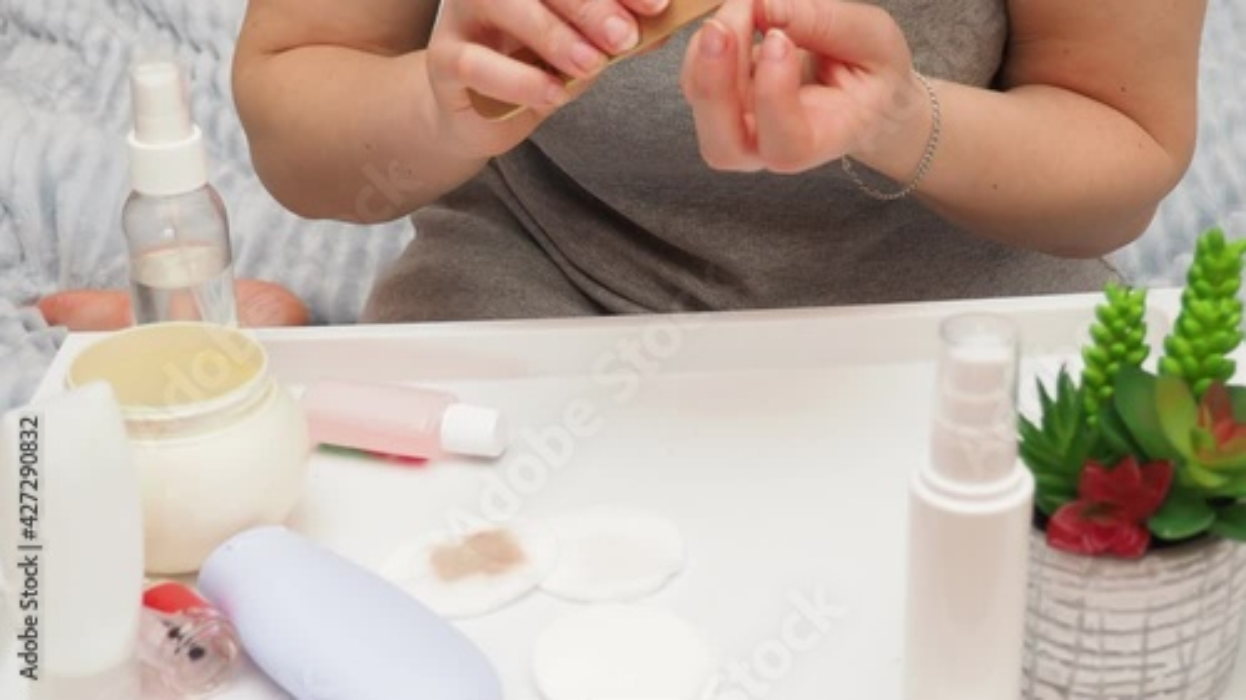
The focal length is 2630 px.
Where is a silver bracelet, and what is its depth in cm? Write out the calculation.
Position in the image: (925, 155)
Edges: (875, 198), (938, 93)
Size in the image = √((938 − 875)² + (198 − 93)²) = 122 px
Physical size ≈ 5.9 cm
Distance from the camera = focal length × physical size / size in the image = 2630 × 5.9 / 122 = 127.2 cm
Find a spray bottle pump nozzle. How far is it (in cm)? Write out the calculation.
Position in the image: (163, 133)
Edges: (153, 61), (173, 195)
Size in the image = √((173 − 153)² + (195 − 61)²) = 135 px
Physical size ≈ 5.9 cm
Distance from the camera = focal length × physical size / size in the image = 2630 × 5.9 / 135 = 114.9 cm
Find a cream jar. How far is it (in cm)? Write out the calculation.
Position in the image: (200, 434)
Edges: (155, 325), (240, 531)
Size in the image = √((240 − 155)² + (531 − 325)²) = 223 px
Physical size ≈ 9.3 cm
Distance from the camera = focal length × physical size / size in the image = 2630 × 9.3 / 223 = 109.7 cm
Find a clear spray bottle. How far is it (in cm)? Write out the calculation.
Position in the image: (173, 208)
Edges: (153, 61), (188, 320)
Size in the image = √((188 − 153)² + (320 − 61)²) = 261 px
Physical size ≈ 11.8 cm
Distance from the camera = focal length × physical size / size in the image = 2630 × 11.8 / 261 = 118.9 cm
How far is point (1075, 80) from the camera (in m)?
1.391
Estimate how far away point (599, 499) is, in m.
1.162
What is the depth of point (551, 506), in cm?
115.6
